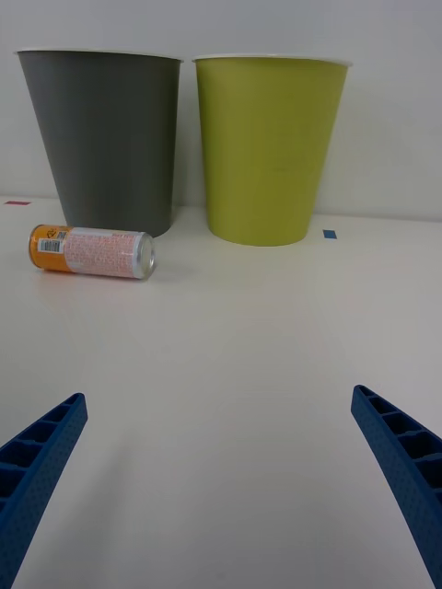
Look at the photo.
* **width of the light green bin seen at x=266, y=140:** 6.6 inches
* **direct distance the can seen at x=60, y=248–the gray bin seen at x=110, y=140:** 5.8 inches
* **distance camera to the can seen at x=60, y=248:** 15.6 inches
